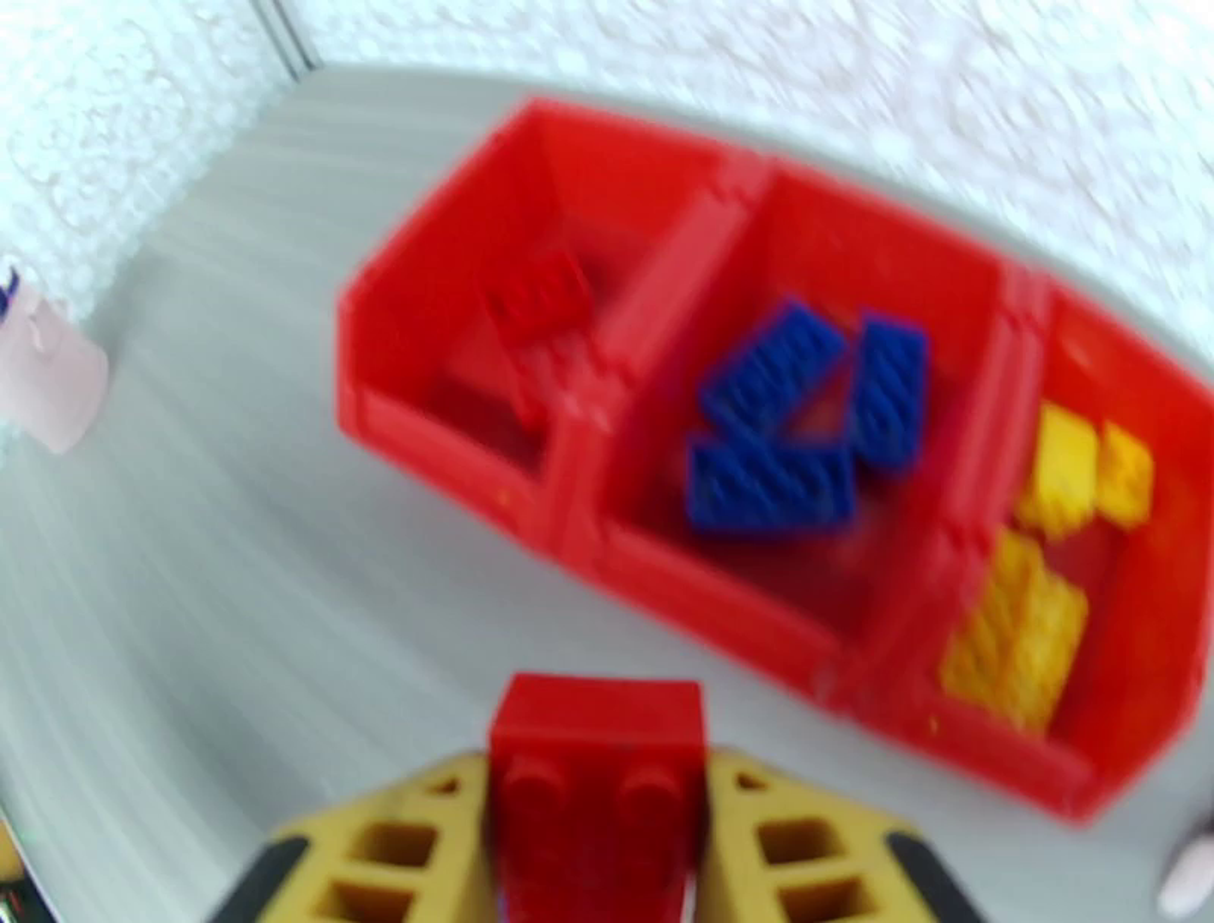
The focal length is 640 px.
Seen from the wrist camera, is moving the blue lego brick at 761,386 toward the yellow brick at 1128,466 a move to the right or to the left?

right

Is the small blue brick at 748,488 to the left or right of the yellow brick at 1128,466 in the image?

left

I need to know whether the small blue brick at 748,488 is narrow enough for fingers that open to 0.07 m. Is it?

Yes

